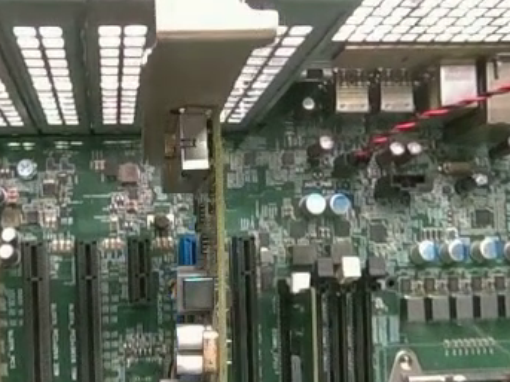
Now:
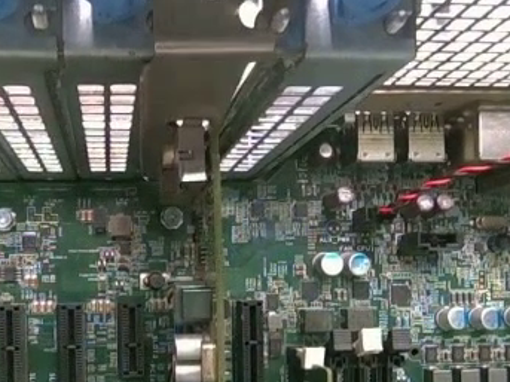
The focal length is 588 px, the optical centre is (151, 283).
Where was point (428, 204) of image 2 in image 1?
[400, 150]
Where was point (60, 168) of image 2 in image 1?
[76, 120]
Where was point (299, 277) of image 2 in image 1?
[287, 217]
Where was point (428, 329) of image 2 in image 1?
[403, 263]
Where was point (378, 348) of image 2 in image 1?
[357, 275]
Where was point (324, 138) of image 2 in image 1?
[307, 92]
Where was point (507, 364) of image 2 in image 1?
[473, 293]
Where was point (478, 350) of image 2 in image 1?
[447, 281]
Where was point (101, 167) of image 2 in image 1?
[113, 119]
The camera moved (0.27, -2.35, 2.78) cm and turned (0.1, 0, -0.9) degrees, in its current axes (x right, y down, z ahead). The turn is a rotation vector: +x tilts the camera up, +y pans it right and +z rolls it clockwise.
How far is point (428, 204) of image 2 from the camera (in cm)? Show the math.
Match in image 1: (400, 150)
Lens distortion: small
Without the rotation = (400, 150) rotated by (-0.1, 0, 0.9) degrees = (402, 155)
Shift in y = 155 - 204 = -49 px
Pixels from centre = 155 - 283 = -128 px
Depth = (focal length * move down - pixels from centre * move ahead) / shift = (588 * (-2.35) - (-128) * 2.78) / (-49) = (-1381.8 - (-355.84)) / (-49) = -1025.96 / (-49) = 20.9 cm
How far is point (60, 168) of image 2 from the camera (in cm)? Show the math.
Match in image 1: (76, 120)
Lens distortion: small
Without the rotation = (76, 120) rotated by (-0.1, 0, 0.9) degrees = (79, 120)
Shift in y = 120 - 168 = -48 px
Pixels from centre = 120 - 283 = -163 px
Depth = (focal length * move down - pixels from centre * move ahead) / shift = (588 * (-2.35) - (-163) * 2.78) / (-48) = (-1381.8 - (-453.14)) / (-48) = -928.66 / (-48) = 19.3 cm
